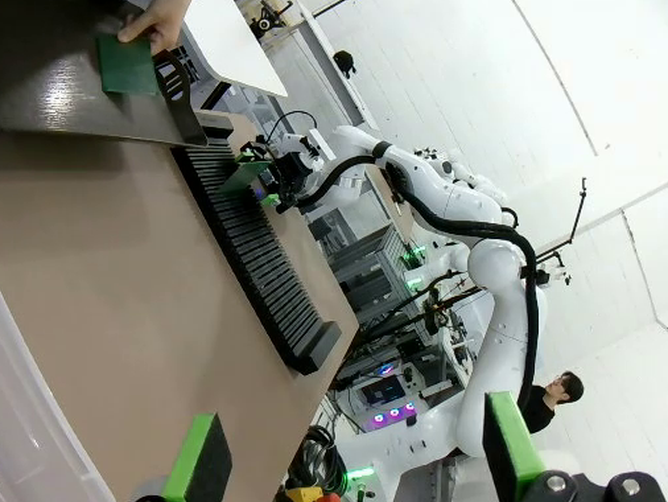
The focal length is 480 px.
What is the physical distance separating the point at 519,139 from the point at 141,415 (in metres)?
4.194

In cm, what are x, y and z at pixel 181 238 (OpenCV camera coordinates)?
(-21.9, -1.9, 66.5)

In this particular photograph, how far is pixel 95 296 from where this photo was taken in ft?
1.526

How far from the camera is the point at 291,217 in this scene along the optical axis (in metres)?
1.089

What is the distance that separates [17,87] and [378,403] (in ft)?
9.186

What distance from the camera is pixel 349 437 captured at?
40.49 inches

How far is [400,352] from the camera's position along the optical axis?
278.6cm

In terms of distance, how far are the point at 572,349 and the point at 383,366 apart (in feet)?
8.728

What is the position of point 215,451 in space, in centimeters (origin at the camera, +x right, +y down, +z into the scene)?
(-3.7, 6.2, 13.7)

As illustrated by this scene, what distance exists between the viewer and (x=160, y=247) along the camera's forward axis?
1.998 feet

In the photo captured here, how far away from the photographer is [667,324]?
385.3 cm

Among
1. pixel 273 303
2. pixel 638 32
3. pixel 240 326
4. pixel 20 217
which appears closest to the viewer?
pixel 20 217

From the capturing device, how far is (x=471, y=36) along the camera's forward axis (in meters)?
3.835

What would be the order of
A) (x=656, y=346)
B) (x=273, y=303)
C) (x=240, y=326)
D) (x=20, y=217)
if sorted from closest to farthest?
1. (x=20, y=217)
2. (x=240, y=326)
3. (x=273, y=303)
4. (x=656, y=346)

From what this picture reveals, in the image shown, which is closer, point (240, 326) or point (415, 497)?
point (240, 326)

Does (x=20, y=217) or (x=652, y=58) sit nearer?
(x=20, y=217)

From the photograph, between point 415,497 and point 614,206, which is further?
point 614,206

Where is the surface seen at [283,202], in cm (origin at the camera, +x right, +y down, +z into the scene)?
(-10.3, -9.8, 96.3)

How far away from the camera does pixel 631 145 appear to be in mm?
3717

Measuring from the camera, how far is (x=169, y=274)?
60.4cm

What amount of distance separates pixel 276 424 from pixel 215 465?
1.861 feet

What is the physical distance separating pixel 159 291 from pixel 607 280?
4604 mm

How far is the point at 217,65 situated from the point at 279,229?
478 mm
